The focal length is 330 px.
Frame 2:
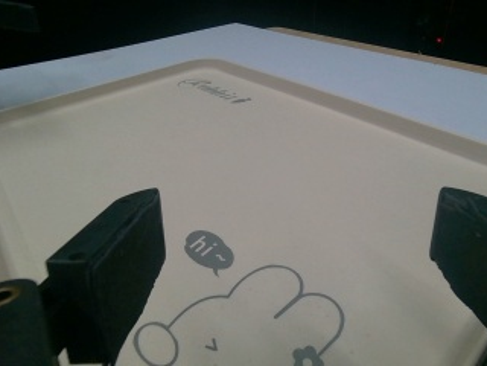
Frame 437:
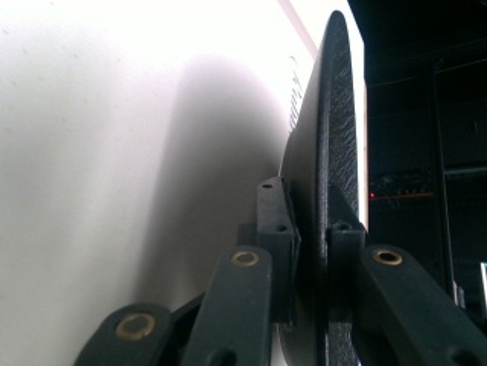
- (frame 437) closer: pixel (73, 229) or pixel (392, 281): Pixel (392, 281)
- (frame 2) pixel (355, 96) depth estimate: 0.323 m
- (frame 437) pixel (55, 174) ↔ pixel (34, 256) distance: 0.027 m
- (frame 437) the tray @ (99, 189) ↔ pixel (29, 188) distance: 0.023 m
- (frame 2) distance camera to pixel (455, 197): 0.081 m
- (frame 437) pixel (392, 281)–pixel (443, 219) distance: 1.193 m
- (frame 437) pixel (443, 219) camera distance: 1.060 m
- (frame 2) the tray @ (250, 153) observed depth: 0.245 m
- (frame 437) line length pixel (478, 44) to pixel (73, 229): 1.462 m
